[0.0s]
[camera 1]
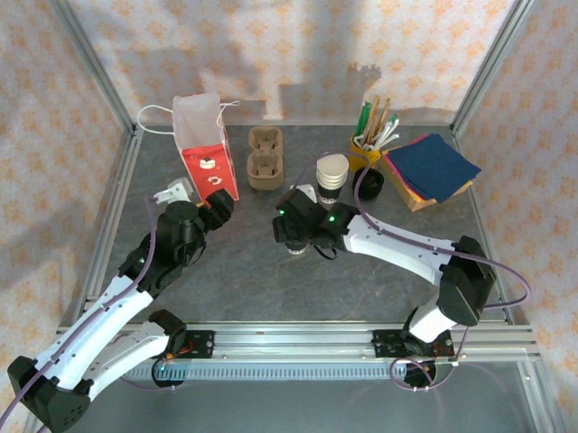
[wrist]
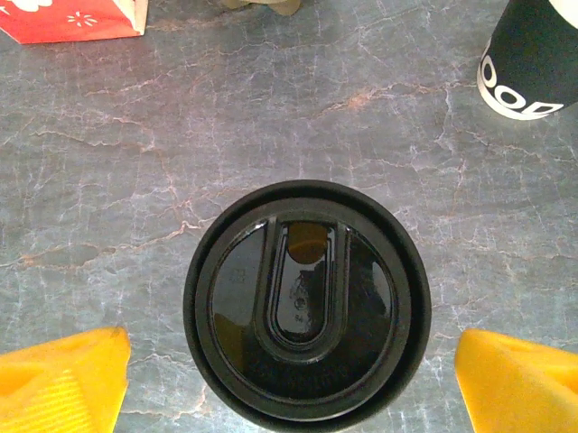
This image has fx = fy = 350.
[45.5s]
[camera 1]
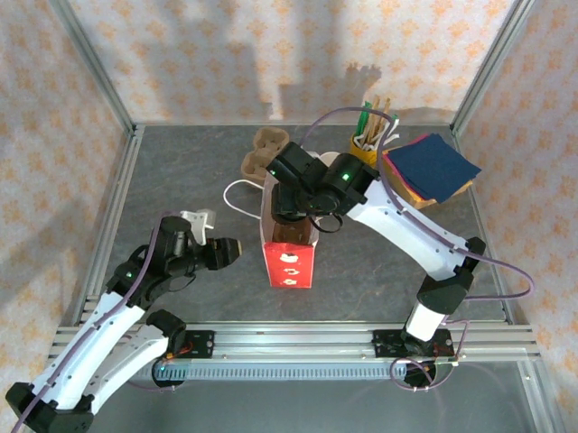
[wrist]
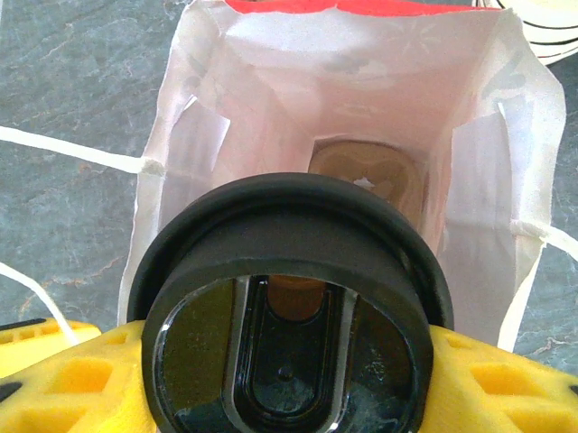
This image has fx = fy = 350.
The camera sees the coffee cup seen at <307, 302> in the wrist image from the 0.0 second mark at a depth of 11.8 centimeters.
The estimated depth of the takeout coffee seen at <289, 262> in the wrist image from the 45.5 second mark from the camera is 6.9 centimeters.
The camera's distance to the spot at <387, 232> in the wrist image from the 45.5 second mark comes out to 8.7 centimeters.
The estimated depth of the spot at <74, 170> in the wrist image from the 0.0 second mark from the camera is 26.8 centimeters.
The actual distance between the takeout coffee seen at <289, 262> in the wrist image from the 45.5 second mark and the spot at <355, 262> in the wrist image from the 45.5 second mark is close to 1.4 centimeters.
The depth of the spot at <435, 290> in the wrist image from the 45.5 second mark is 9.0 centimeters.
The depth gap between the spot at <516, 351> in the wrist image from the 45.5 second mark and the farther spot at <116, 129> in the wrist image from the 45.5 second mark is 12.2 centimeters.
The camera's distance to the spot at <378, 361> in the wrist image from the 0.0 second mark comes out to 10.9 centimeters.
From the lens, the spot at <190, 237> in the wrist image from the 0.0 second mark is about 24.9 centimeters away.
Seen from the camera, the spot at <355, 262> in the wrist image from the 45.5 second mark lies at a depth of 7.2 centimeters.
